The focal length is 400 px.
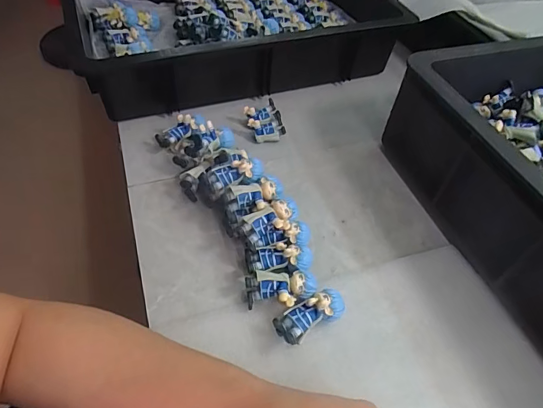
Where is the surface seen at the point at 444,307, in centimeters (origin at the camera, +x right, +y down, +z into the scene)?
(16.1, 9.7, 37.2)

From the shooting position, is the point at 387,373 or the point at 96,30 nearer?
the point at 387,373

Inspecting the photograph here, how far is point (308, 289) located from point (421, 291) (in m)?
0.118

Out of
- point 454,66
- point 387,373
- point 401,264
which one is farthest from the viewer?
point 454,66

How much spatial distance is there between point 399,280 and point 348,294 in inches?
2.22

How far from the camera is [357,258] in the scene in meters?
0.402

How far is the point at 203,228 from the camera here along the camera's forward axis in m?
0.409

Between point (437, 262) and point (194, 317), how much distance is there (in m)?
0.243

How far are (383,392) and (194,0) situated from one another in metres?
0.639

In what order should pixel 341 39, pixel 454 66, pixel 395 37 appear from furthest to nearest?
1. pixel 395 37
2. pixel 341 39
3. pixel 454 66

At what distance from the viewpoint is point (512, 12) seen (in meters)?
0.617

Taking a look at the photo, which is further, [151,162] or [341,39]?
[341,39]

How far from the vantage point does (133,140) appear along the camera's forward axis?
0.488 meters

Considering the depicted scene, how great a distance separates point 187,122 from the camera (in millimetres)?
469

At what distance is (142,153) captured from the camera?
0.472 m

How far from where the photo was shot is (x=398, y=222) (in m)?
0.436

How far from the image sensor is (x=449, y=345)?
1.152 ft

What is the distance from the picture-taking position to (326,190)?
1.496 feet

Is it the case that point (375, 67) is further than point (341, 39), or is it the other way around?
point (375, 67)

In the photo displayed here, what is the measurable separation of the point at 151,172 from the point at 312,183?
0.603ft

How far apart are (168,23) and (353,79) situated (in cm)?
30.3

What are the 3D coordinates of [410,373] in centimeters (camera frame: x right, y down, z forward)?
(11.5, 14.0, 33.0)

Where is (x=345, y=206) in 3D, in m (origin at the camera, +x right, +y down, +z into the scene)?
(0.083, 0.002, 0.444)
